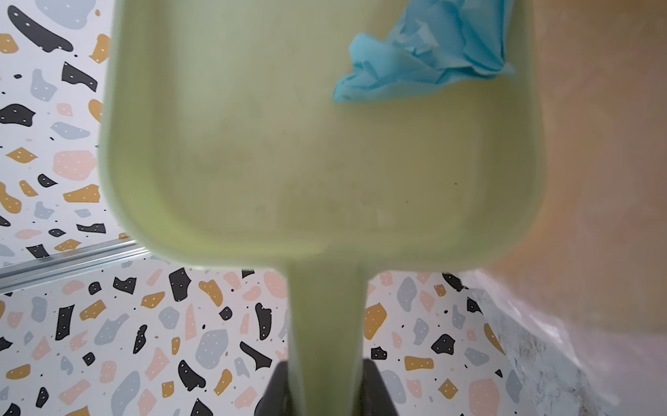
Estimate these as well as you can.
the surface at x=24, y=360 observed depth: 541mm
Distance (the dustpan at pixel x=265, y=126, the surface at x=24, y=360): 705mm
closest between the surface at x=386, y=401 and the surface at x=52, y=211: the surface at x=386, y=401
